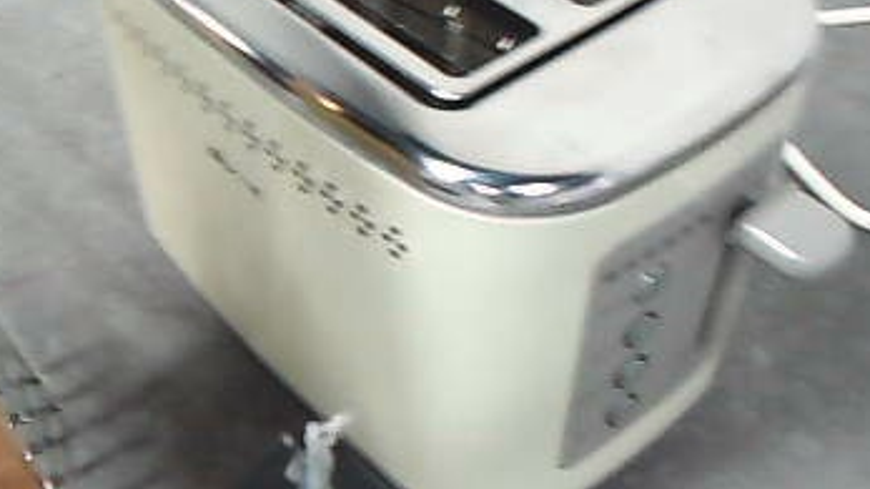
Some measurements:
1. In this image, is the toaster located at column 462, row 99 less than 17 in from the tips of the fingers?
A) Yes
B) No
A
